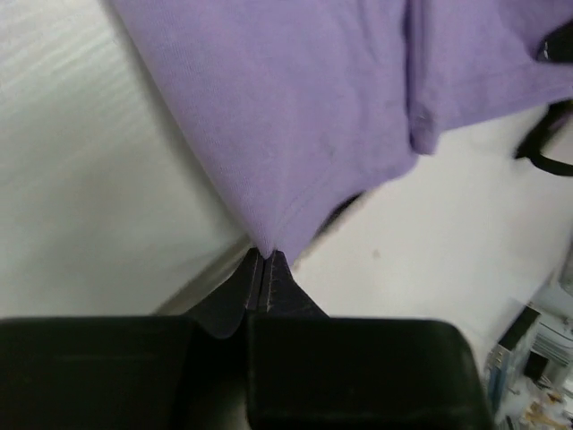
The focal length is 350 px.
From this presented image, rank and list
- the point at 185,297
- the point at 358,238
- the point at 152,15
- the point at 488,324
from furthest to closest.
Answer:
the point at 488,324 → the point at 358,238 → the point at 185,297 → the point at 152,15

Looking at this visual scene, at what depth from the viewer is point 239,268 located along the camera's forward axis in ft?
0.385

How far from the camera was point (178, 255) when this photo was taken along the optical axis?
14.5 cm

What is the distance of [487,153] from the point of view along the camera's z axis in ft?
0.903

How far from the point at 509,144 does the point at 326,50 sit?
22.9 cm

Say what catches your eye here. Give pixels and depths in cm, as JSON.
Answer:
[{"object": "lavender shirt", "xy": [295, 107], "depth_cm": 14.6}]

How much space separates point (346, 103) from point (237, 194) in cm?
6.7

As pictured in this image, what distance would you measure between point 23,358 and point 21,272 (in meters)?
0.099

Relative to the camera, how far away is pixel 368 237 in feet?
0.718

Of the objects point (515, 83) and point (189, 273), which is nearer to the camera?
point (189, 273)

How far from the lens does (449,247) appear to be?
30.2cm

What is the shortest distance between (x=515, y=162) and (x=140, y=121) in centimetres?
33.1

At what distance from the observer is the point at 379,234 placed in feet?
0.736

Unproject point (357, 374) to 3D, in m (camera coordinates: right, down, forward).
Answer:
(0.007, 0.014, 0.031)

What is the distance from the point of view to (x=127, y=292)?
0.137 metres

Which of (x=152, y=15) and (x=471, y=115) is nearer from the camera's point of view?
(x=152, y=15)

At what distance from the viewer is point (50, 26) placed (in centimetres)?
9.2

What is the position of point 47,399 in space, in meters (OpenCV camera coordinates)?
(-0.020, 0.015, 0.030)
